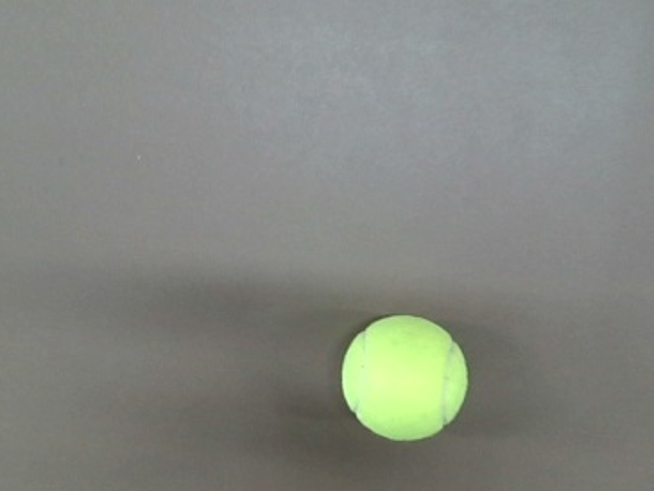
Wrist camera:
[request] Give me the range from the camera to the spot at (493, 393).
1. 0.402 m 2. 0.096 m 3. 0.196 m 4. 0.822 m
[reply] 1.
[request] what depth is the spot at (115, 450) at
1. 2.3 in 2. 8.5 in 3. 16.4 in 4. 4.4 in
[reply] 3.
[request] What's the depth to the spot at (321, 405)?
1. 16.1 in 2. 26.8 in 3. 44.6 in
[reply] 1.
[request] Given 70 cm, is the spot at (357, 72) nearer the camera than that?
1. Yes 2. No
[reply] 1.
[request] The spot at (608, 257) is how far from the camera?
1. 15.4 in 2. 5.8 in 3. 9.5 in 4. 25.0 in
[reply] 1.
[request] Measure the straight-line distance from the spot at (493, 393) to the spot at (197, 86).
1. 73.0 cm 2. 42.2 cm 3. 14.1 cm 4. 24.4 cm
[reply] 4.
